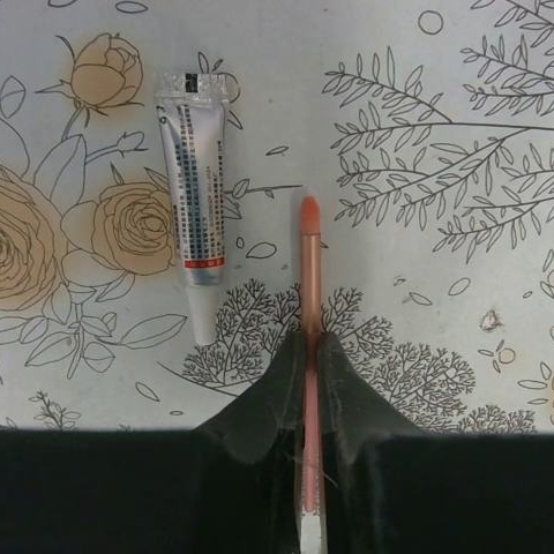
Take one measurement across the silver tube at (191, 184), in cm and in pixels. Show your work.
True span ≈ 6.2 cm
Endpoints: (191, 73), (191, 312)
Apparent span = 312 - 73 = 239 px
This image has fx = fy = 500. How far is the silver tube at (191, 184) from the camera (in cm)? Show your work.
Depth = focal length × true span / apparent span = 500 × 6.2 / 239 = 13.0 cm
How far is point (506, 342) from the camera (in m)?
0.157
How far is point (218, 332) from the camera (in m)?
0.149
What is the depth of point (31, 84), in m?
0.124
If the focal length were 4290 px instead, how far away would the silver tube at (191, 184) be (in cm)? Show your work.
Depth = focal length × true span / apparent span = 4290 × 6.2 / 239 = 111.3 cm
